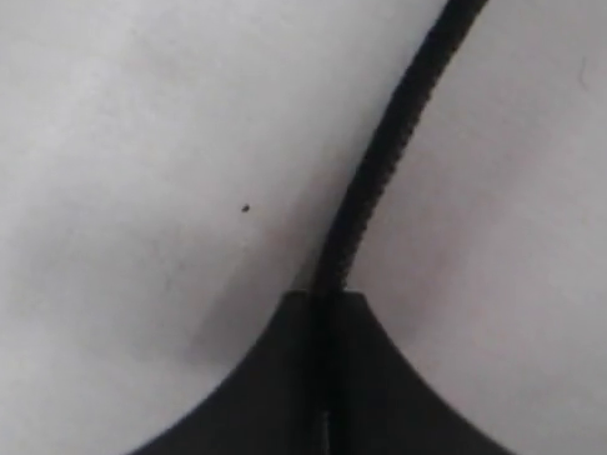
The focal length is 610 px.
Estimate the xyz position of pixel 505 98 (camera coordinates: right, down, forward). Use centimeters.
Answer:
(3.9, -2.5, 11.6)

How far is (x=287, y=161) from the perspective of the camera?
0.387 ft

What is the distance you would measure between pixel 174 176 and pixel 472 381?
74mm

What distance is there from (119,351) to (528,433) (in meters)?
0.087

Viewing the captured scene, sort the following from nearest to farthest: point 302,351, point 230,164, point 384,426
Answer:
1. point 384,426
2. point 302,351
3. point 230,164

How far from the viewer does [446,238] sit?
0.123 m

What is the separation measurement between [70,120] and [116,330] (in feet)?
0.139

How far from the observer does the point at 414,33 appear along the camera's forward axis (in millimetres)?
113

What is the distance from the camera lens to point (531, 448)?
0.135 m

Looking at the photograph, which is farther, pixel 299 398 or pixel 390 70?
pixel 390 70

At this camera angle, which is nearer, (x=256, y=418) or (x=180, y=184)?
(x=256, y=418)

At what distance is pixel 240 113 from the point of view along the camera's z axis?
0.115 m

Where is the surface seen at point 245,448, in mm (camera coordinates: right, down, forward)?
(-6, 23, 67)

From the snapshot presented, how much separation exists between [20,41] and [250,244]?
56 mm

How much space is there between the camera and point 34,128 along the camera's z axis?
11.5 cm

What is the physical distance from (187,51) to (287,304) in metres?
0.050

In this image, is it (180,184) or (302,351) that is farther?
(180,184)

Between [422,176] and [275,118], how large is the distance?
0.101 feet

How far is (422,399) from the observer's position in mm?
81

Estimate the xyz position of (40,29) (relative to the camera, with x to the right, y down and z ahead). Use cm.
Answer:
(-4.8, -3.6, 11.1)

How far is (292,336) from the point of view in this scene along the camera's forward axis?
9.8 centimetres

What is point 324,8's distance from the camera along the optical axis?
0.111 meters

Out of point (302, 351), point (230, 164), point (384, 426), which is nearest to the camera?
point (384, 426)
